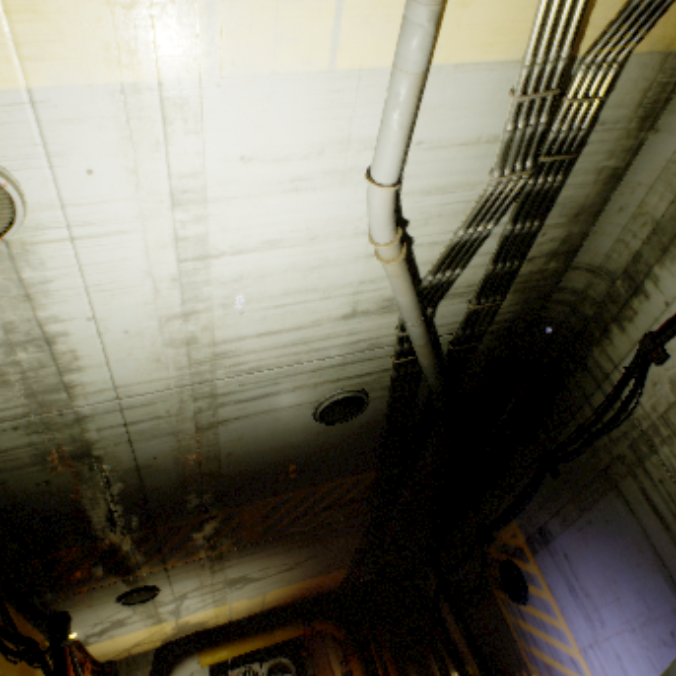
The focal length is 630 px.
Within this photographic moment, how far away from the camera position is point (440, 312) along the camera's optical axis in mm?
7834

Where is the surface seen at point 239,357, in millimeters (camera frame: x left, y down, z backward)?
(1129, 243, -7207)

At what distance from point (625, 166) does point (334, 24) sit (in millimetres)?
3831

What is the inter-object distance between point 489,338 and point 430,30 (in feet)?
16.4

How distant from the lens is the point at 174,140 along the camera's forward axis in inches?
189

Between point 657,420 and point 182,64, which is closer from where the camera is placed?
point 182,64

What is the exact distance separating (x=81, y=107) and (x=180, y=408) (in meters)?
4.07

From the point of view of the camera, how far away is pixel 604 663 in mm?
9236

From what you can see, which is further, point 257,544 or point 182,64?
point 257,544

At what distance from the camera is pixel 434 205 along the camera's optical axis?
6281mm

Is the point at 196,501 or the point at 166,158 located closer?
the point at 166,158

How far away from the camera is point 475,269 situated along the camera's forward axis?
24.1 feet

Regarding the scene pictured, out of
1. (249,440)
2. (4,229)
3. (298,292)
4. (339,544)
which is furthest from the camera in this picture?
(339,544)

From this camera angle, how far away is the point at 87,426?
7297 millimetres

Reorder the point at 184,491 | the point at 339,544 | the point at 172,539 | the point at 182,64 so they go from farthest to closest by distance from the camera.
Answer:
the point at 339,544 → the point at 172,539 → the point at 184,491 → the point at 182,64

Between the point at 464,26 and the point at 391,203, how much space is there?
4.84ft

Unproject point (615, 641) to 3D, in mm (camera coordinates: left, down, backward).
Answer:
(-4037, 4427, -8892)

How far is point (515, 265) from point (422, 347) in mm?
1468

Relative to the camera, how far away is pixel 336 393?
27.9 ft

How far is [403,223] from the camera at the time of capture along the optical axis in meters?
6.33

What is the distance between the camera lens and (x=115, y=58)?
4.19 meters

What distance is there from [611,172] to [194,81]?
4.51 m

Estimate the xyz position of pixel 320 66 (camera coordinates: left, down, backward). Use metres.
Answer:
(0.13, -1.96, -4.71)
